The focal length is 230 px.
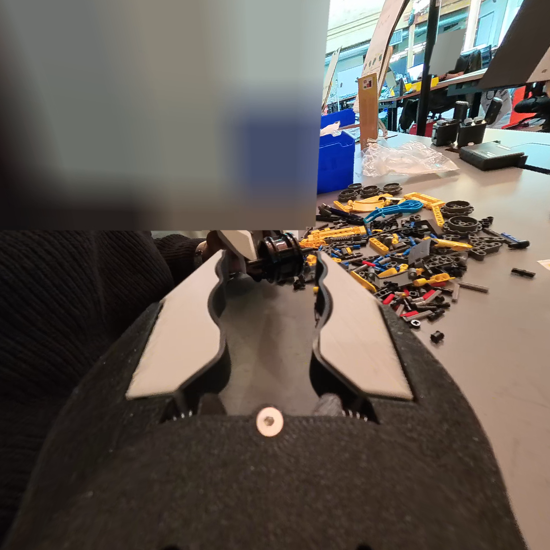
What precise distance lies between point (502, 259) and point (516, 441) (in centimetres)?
19.3

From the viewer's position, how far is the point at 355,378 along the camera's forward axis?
0.065m

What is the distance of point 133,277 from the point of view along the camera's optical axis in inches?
10.11

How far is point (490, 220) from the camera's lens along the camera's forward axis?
301 millimetres

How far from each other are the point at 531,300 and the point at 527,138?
1.918 ft

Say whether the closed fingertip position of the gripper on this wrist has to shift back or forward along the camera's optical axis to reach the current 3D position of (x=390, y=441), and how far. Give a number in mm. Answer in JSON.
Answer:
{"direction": "back", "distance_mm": 104}

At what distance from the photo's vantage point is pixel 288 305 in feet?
0.895

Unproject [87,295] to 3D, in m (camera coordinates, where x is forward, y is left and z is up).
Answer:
(0.182, 0.148, -0.016)

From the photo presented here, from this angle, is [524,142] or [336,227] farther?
[524,142]

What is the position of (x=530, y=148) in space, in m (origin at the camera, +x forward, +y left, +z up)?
(0.478, -0.531, 0.262)

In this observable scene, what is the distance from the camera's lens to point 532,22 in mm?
279

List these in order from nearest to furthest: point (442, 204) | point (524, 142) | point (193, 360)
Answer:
point (193, 360), point (442, 204), point (524, 142)

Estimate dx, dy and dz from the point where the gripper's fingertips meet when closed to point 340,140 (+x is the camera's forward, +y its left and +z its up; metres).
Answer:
(0.507, -0.186, 0.370)

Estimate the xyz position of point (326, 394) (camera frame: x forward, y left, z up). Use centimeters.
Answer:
(7.5, -1.7, -3.9)

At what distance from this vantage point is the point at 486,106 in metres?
2.474

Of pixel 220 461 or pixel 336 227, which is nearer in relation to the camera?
pixel 220 461

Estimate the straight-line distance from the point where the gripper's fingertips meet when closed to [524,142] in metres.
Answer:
0.719

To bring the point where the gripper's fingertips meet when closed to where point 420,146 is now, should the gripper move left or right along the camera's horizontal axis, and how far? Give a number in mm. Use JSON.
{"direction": "right", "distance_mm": 356}

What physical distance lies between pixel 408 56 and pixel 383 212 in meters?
6.828

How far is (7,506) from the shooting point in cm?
11.4

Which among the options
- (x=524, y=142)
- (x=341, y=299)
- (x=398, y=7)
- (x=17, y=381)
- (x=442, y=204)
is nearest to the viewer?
(x=341, y=299)

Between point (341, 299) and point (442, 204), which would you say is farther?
point (442, 204)

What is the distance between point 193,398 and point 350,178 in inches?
22.84

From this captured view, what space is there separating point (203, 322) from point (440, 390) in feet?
0.245

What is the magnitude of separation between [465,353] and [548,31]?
384 mm

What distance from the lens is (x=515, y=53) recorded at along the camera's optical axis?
0.295 meters

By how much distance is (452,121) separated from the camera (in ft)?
2.047
